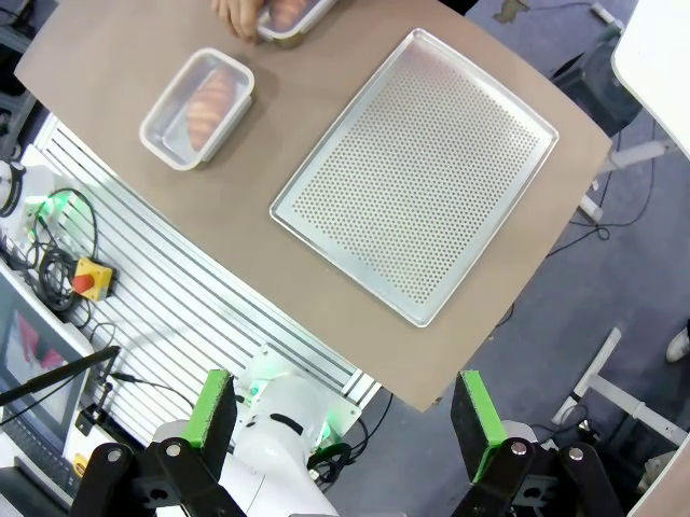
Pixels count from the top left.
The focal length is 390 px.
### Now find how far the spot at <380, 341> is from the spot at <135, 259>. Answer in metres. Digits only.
0.549

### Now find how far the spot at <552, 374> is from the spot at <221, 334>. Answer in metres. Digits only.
1.397

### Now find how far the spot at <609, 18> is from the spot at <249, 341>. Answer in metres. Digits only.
2.133

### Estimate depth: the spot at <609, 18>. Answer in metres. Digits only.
1.335

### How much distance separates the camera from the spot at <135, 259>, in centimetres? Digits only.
76.3

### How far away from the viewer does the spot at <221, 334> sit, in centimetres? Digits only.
76.2

